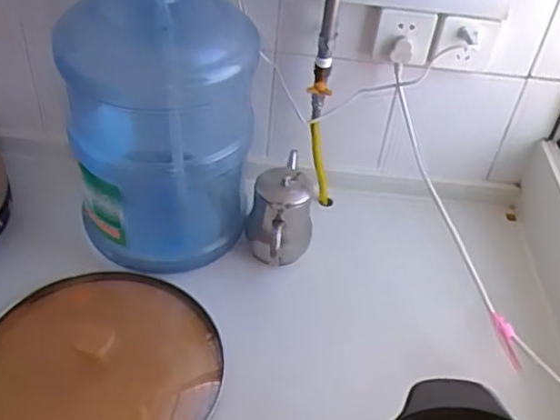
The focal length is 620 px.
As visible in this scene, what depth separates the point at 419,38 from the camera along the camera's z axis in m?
0.913

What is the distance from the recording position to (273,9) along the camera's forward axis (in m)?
0.898

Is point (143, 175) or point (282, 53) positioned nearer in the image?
point (143, 175)

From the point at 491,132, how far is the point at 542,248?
0.826 ft

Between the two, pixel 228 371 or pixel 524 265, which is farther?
pixel 524 265

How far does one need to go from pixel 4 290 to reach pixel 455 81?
0.743 meters

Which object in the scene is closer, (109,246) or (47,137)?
(109,246)

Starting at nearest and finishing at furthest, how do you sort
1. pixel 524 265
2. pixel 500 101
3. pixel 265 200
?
pixel 265 200 < pixel 500 101 < pixel 524 265

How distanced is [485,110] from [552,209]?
0.234m

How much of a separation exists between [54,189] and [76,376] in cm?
43.0

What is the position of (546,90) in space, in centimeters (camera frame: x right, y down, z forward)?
(42.3, -19.0, 98.3)

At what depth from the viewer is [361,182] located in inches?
42.08

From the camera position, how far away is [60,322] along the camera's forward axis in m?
0.876

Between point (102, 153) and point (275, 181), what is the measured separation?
0.839ft

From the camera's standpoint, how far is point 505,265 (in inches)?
45.42

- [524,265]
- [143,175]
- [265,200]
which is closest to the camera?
[143,175]

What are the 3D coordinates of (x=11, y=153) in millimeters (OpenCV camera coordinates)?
(-479, -101, 1105)

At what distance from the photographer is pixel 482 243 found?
45.32 inches

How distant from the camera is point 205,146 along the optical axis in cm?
79.6

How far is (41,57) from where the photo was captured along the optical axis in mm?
988

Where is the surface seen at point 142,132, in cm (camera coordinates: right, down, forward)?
(-16.7, -9.4, 75.1)

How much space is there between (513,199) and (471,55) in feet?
0.997

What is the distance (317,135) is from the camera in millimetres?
984
